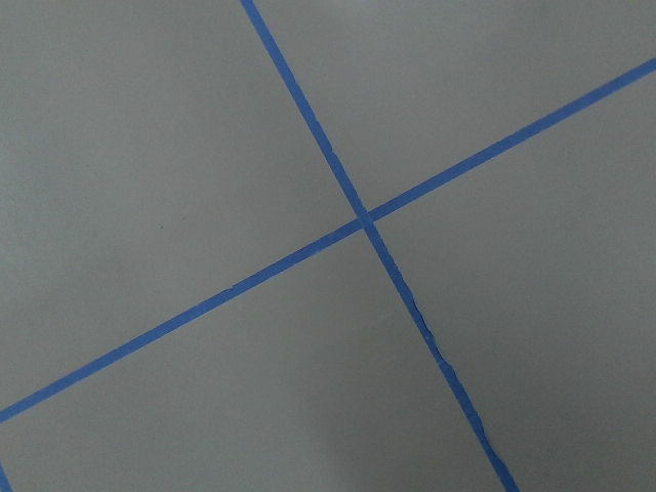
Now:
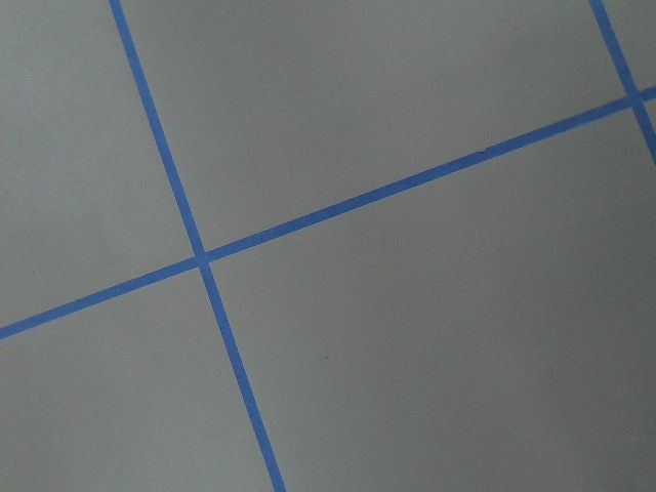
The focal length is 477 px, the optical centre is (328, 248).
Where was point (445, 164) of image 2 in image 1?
[197, 306]
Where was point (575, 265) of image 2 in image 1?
[331, 391]
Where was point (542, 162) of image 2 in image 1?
[287, 292]
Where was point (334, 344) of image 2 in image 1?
out of view
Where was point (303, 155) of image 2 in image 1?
[63, 313]
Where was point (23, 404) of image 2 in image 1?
out of view
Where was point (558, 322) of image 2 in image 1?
[323, 449]
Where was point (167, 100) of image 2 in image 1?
out of view
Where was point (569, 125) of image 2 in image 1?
[307, 253]
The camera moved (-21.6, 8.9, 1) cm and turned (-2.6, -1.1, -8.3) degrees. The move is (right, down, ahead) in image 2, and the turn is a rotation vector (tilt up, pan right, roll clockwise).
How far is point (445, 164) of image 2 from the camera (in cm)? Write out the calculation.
Match in image 1: (197, 306)
Lens distortion: small
With the camera's turn undone = (197, 306) rotated by (2.6, 1.1, 8.3) degrees = (202, 265)
Disparity in x = 202 - 445 = -243 px
Pixels from centre = 202 - 328 = -126 px
Depth = (focal length × move right - pixels from centre × move ahead) / disparity = (477 × (-21.6) - (-126) × 1) / (-243) = (-10303.2 - (-126)) / (-243) = -10177.2 / (-243) = 41.9 cm
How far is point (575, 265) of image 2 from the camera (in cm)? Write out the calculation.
Match in image 1: (331, 391)
Lens distortion: small
With the camera's turn undone = (331, 391) rotated by (2.6, 1.1, 8.3) degrees = (321, 367)
Disparity in x = 321 - 575 = -254 px
Pixels from centre = 321 - 328 = -7 px
Depth = (focal length × move right - pixels from centre × move ahead) / disparity = (477 × (-21.6) - (-7) × 1) / (-254) = (-10303.2 - (-7)) / (-254) = -10296.2 / (-254) = 40.5 cm
